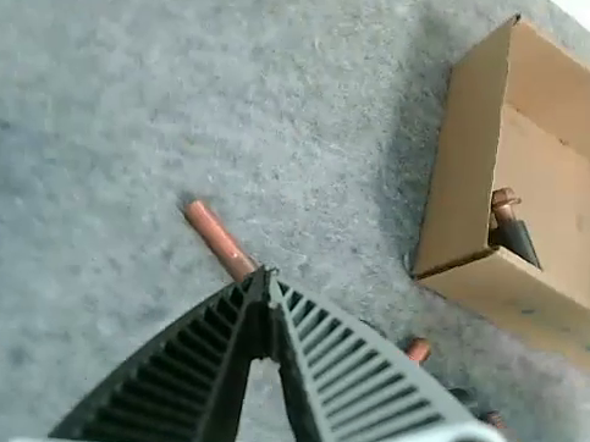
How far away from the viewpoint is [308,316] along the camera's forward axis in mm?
113

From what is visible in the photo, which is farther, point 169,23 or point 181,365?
point 169,23

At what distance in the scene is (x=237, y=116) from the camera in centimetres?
24.5

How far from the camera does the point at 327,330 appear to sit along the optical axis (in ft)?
0.360

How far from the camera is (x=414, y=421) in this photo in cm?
8.4

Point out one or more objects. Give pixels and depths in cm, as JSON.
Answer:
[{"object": "bolt", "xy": [216, 238], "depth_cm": 21.8}]

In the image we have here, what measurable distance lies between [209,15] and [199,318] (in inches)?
7.24

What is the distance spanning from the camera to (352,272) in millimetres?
249

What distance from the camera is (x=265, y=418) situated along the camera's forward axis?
0.683ft

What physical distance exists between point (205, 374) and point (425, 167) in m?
0.222

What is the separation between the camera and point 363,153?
10.91 inches

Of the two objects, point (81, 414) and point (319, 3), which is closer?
point (81, 414)

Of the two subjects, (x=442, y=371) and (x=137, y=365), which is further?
(x=442, y=371)

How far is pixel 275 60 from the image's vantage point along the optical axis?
0.267 metres

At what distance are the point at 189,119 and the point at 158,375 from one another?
0.506 ft

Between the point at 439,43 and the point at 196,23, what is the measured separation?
0.537 feet

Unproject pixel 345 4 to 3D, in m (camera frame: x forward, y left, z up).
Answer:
(0.305, -0.028, 0.121)

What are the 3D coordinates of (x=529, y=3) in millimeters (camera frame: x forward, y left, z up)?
(416, -179, 167)
